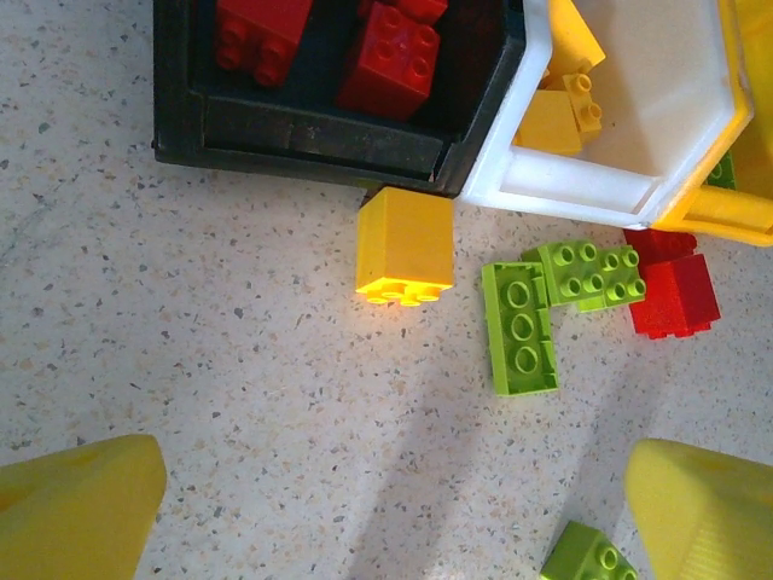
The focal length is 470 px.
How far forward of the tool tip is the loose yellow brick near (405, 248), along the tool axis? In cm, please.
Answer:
Around 10.6 centimetres to go.
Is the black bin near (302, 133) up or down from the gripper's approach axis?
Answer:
Go up.
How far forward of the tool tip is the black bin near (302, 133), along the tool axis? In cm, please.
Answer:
Around 10.8 centimetres to go.
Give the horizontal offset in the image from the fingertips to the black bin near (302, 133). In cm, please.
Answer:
3.4 centimetres to the left, more or less.
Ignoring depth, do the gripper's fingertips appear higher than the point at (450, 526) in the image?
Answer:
Yes.
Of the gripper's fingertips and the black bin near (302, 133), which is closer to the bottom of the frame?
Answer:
The gripper's fingertips are nearer the bottom of the frame than the black bin near (302, 133).
